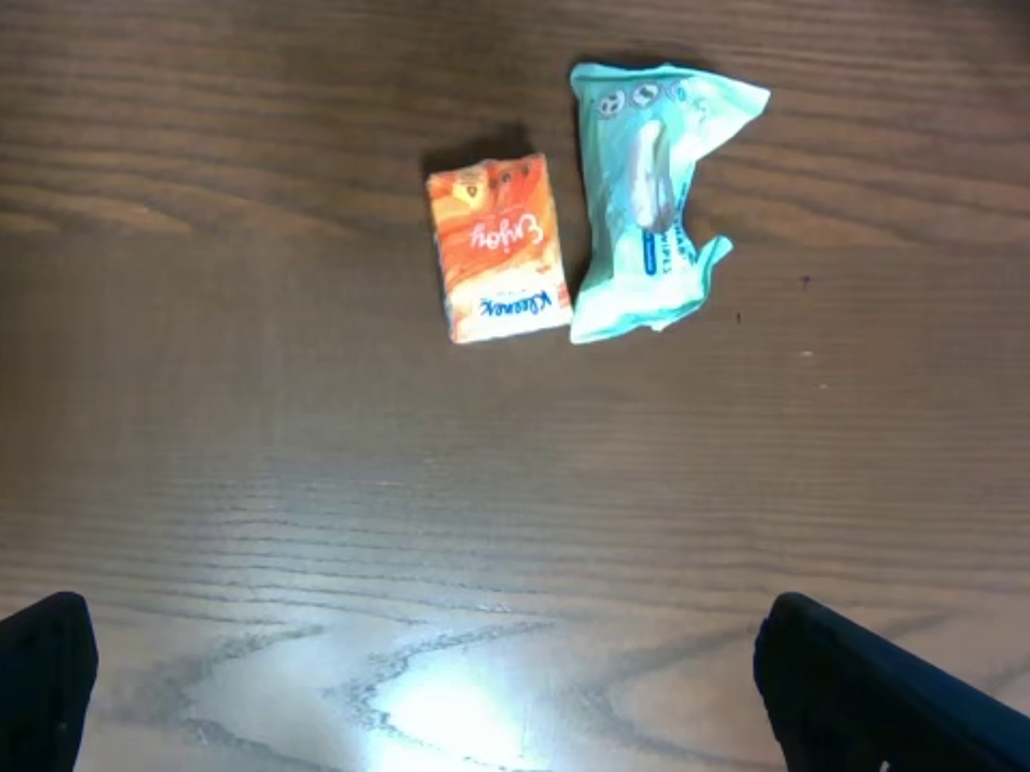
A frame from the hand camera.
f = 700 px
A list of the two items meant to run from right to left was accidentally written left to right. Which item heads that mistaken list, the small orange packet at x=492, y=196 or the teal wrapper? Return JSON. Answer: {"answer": "the small orange packet"}
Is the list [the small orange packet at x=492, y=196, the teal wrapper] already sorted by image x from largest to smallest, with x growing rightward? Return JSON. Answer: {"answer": "no"}
